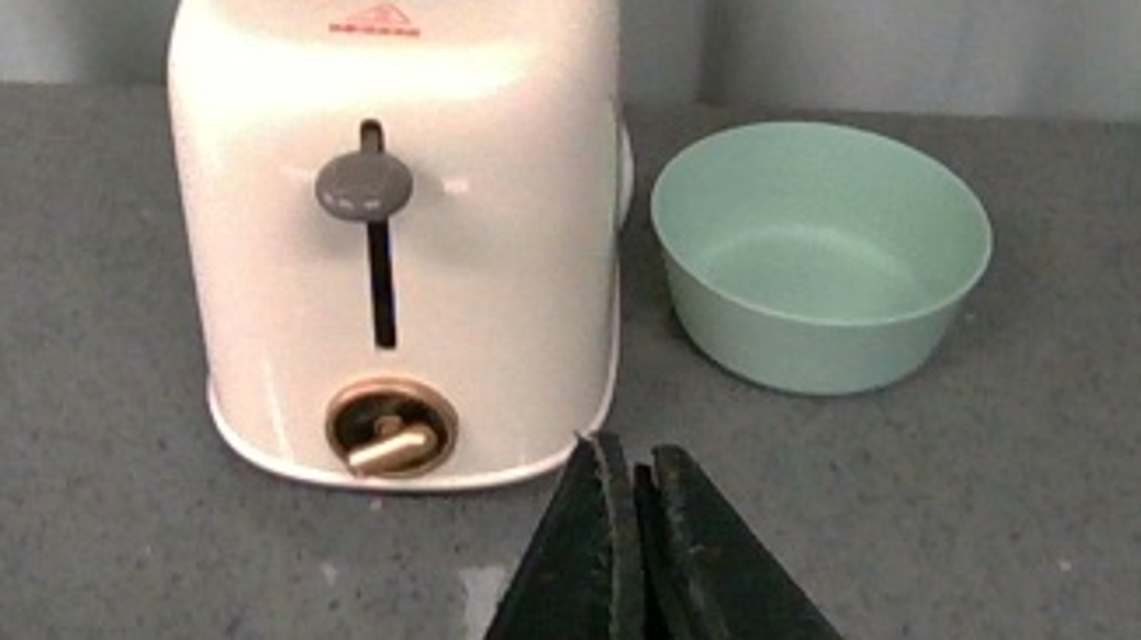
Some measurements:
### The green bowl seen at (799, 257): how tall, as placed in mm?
49

